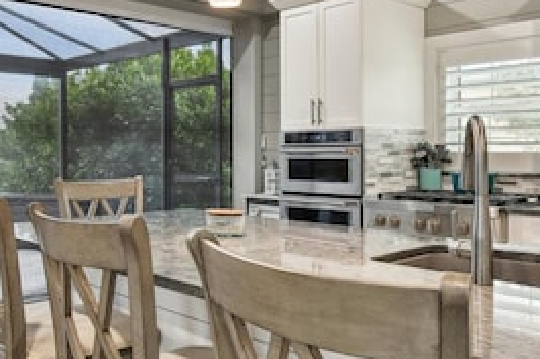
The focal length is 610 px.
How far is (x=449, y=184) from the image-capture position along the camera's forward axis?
4.44 metres

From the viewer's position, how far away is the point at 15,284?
1694 millimetres

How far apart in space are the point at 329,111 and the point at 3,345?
9.88ft

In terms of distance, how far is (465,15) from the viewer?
4.36 m

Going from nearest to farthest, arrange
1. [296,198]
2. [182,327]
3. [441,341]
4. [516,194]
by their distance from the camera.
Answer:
1. [441,341]
2. [182,327]
3. [516,194]
4. [296,198]

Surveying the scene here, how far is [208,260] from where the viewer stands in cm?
90

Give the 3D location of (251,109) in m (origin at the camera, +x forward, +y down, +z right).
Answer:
(5.65, -0.66, -0.17)

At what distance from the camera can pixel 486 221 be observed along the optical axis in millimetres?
1530

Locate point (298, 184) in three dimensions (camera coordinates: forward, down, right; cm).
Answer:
(465, 3, 22)

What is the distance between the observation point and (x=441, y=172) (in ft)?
14.4

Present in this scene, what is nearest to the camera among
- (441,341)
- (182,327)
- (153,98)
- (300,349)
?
(441,341)

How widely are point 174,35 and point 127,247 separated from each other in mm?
4775

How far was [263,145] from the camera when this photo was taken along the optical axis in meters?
5.66

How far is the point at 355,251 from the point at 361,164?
230 centimetres

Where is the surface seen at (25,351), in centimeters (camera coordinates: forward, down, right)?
(176, 48, -69)

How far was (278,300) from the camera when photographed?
0.77 meters

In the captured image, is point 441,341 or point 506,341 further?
point 506,341

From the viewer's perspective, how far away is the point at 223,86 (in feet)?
19.1

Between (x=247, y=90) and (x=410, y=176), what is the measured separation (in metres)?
1.88

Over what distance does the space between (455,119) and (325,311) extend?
4039 millimetres

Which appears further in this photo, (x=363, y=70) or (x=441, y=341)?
(x=363, y=70)

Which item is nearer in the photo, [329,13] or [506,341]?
[506,341]

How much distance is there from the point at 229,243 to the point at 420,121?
285 centimetres
